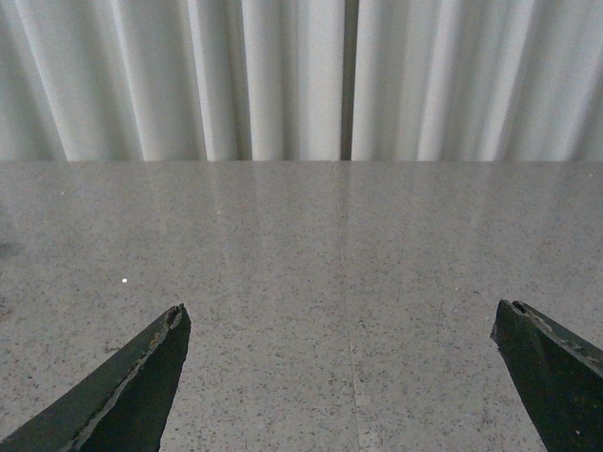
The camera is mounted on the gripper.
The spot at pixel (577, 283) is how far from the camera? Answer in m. 0.367m
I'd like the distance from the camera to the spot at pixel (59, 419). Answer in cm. 6.1cm
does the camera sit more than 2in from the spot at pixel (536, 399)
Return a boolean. True
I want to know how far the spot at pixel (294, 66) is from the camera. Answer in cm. 62.5cm
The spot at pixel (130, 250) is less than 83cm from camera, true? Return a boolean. True
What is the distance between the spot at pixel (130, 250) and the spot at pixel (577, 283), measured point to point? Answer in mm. 464mm
